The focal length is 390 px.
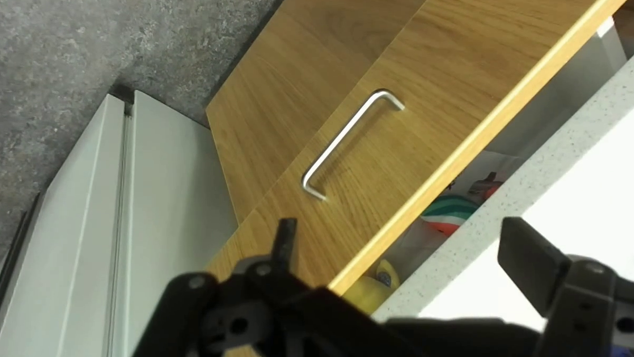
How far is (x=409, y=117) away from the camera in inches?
12.27

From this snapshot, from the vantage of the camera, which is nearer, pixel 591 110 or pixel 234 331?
pixel 234 331

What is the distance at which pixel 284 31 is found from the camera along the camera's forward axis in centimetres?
77.8

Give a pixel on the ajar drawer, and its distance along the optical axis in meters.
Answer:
[474,144], 0.267 meters

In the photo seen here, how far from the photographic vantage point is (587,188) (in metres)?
0.281

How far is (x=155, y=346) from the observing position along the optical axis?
86 mm

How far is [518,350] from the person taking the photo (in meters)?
0.086

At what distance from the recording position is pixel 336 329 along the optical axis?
0.278ft

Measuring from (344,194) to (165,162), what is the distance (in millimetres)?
512

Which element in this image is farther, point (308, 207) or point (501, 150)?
point (501, 150)

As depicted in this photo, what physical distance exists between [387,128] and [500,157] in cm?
20.3

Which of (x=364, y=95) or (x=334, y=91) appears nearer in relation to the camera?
(x=364, y=95)

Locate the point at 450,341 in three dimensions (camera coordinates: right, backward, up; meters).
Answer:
(0.031, -0.089, -0.038)

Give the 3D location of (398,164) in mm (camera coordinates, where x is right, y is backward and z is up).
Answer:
(63, -299, 11)

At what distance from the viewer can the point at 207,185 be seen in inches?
30.37

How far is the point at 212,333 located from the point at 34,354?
0.405 metres

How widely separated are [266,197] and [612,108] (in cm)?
30.3

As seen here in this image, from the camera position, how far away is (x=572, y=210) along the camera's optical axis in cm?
29.0
